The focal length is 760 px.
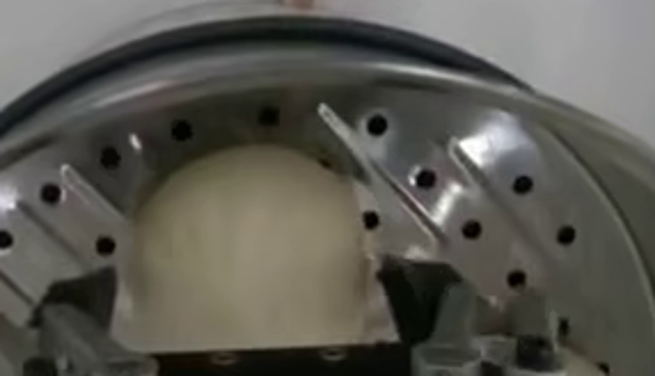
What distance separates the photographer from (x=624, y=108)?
1.433 ft

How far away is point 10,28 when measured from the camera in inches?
14.01

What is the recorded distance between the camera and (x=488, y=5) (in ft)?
1.322

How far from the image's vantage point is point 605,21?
41.9 cm

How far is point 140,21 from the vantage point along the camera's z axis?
1.204ft

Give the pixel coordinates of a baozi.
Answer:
[248,235]

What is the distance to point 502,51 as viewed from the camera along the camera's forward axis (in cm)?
41.2
